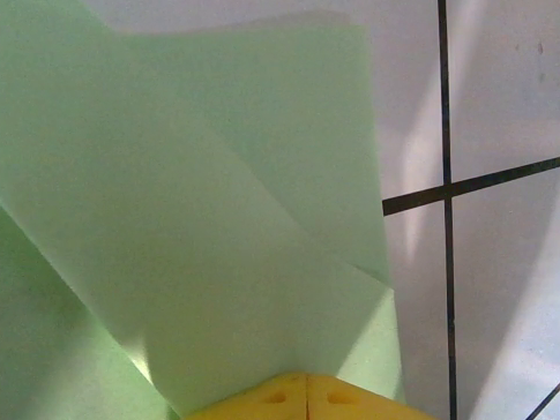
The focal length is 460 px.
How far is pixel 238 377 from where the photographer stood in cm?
8.2

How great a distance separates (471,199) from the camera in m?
0.135

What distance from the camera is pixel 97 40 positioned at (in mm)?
65

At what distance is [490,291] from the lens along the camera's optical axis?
0.480 ft

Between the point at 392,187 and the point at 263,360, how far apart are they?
0.052 metres

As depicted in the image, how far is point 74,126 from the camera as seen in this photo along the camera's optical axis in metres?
0.063

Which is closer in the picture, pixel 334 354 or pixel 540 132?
pixel 334 354

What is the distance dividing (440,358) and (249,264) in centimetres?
7.8

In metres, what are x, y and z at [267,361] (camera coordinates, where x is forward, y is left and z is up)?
(0.086, 0.002, -0.029)

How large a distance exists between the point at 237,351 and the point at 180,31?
0.179ft

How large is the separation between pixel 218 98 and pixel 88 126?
2.3cm

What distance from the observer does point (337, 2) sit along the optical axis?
9.5 centimetres

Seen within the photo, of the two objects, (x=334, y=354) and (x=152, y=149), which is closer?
(x=152, y=149)

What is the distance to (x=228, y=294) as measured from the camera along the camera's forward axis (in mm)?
80

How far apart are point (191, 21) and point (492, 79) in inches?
3.99

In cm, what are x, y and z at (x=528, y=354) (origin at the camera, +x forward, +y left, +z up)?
(17.0, -9.6, -5.6)

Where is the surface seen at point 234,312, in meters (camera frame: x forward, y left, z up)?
(0.081, 0.008, -0.018)

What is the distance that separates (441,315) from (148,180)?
3.74 inches

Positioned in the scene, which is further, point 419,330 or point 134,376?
point 419,330

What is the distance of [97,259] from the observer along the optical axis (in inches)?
2.56

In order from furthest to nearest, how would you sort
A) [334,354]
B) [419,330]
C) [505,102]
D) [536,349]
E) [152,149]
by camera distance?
[536,349]
[505,102]
[419,330]
[334,354]
[152,149]

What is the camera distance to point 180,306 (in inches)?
2.87

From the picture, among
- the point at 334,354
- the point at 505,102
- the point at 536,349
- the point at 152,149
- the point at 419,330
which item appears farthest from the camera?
the point at 536,349
